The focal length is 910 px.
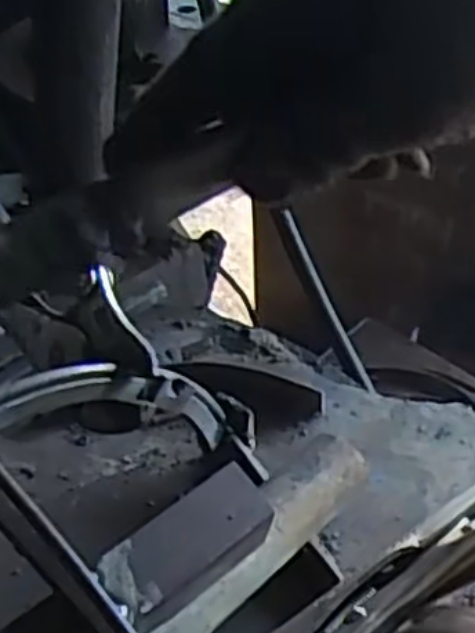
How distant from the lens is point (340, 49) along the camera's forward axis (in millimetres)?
271

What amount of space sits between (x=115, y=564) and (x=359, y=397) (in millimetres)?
222

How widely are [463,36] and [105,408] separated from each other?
206mm

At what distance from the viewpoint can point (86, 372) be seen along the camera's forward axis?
1.194 ft

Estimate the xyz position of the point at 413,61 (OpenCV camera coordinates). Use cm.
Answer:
(5.1, -7.4, 26.9)

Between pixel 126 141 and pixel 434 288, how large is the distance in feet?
3.34

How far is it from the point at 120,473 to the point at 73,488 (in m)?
0.03

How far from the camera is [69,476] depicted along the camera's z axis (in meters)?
0.47

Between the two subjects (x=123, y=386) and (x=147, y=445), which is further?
(x=147, y=445)

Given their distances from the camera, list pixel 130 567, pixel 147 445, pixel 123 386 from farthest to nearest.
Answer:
pixel 147 445, pixel 123 386, pixel 130 567

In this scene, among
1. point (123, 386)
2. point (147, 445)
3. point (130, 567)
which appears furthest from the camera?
point (147, 445)

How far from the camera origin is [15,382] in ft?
1.13

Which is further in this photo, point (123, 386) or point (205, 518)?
point (123, 386)

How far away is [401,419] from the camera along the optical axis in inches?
19.03

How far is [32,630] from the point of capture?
0.954 feet

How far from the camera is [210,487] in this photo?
1.091ft

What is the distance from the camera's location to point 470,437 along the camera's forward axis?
0.47 metres

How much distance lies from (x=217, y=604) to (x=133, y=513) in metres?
0.10

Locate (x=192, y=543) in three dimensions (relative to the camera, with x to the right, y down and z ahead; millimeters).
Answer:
(-16, 81, 318)

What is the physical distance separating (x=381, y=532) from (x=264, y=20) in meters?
0.25

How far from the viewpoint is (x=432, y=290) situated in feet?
4.11

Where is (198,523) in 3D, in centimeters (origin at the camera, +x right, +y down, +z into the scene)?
(-1.4, 7.4, 32.2)
